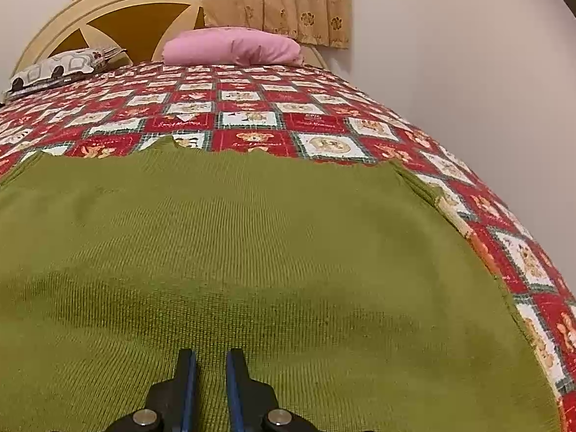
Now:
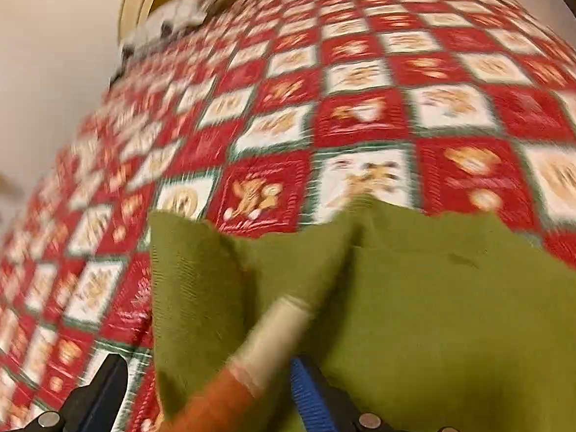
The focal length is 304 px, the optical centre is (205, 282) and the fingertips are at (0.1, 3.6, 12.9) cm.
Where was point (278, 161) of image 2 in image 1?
[117, 137]
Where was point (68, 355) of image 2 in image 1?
out of view
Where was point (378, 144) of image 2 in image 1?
[188, 131]
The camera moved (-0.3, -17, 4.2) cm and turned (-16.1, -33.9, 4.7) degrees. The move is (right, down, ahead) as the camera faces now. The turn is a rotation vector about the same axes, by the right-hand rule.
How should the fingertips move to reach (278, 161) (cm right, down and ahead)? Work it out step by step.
In image 1: (117, 137)
Lens distortion: too large to triangulate
Estimated depth ≈ 25.5 cm
Right of the camera ≈ 6.6 cm
Down from the camera ≈ -11.0 cm
From the fingertips = (right, down, depth) - fingertips = (6.6, -11.0, 25.5) - (0.1, 3.6, 12.9) = (6.5, -14.6, 12.6) cm
Between the fingers? no
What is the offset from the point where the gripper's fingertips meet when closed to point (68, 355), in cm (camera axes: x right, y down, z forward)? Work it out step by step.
In image 1: out of view, so can't triangulate
Estimated depth ≈ 30.7 cm
Right of the camera ≈ -15.3 cm
Down from the camera ≈ 8.1 cm
From the fingertips = (right, down, depth) - fingertips = (-15.3, 8.1, 30.7) - (0.1, 3.6, 12.9) = (-15.4, 4.5, 17.8) cm
Between the fingers? no
